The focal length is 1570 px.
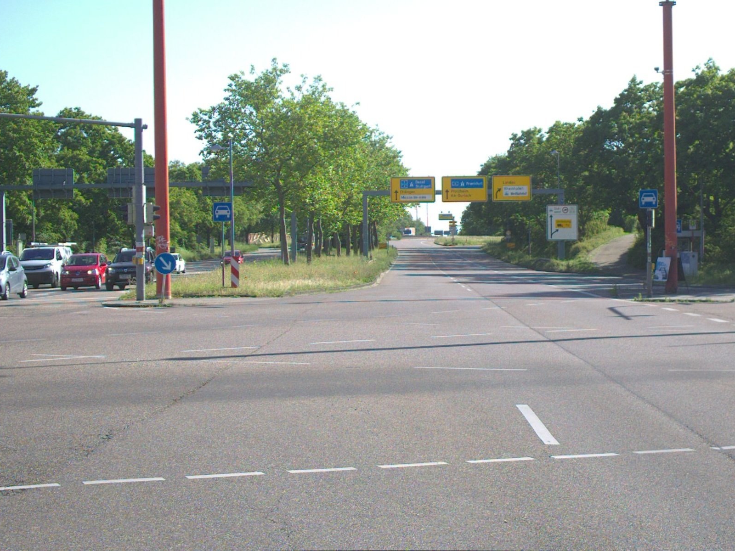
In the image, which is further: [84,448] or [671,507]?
[84,448]

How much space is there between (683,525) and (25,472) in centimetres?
478

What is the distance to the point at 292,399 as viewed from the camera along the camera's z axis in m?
16.1

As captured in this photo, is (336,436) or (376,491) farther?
(336,436)

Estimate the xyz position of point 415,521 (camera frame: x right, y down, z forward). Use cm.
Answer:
(27, 141, 907)

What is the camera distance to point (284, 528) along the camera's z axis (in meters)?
8.91

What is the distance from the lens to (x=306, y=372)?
1959 cm

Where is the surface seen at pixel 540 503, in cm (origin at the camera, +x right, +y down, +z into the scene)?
(107, 140, 977)

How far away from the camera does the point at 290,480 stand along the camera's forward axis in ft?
35.1

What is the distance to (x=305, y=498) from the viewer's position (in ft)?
32.9

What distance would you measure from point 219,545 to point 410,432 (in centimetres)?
517

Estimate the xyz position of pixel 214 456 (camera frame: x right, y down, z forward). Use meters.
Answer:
(-1.15, 1.35, 11.84)

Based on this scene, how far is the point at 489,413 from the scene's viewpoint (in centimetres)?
1492

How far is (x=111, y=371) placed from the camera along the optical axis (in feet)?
64.6

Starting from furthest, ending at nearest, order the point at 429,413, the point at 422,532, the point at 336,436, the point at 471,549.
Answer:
1. the point at 429,413
2. the point at 336,436
3. the point at 422,532
4. the point at 471,549

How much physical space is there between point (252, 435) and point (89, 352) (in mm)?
10678

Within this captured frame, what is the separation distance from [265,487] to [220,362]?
35.6 ft

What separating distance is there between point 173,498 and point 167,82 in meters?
39.0

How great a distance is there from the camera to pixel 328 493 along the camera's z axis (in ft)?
33.9

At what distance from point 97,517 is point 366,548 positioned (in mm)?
1810

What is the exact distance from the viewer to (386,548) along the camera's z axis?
8.28m

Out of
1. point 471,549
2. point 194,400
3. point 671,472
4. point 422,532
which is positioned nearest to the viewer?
point 471,549
